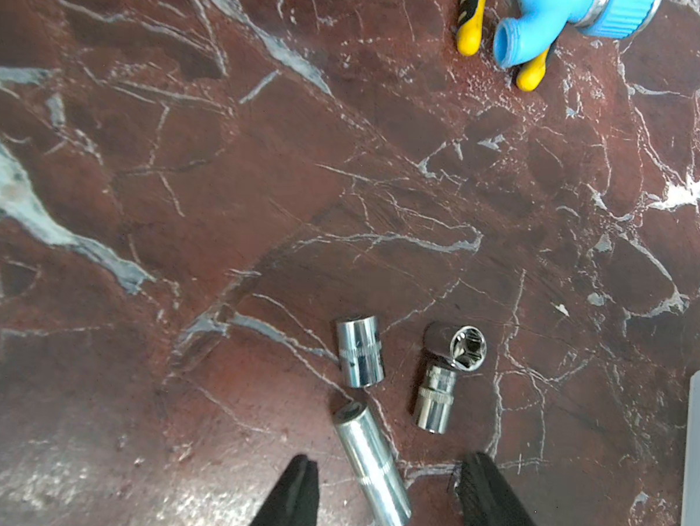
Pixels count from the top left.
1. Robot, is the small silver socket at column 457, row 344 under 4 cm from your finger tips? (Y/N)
N
